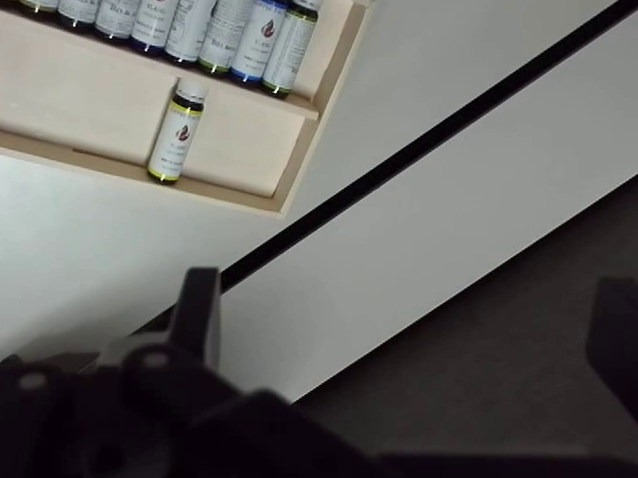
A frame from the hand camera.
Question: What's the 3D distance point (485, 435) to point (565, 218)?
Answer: 21.8 centimeters

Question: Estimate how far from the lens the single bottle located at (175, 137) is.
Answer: 49.1 centimeters

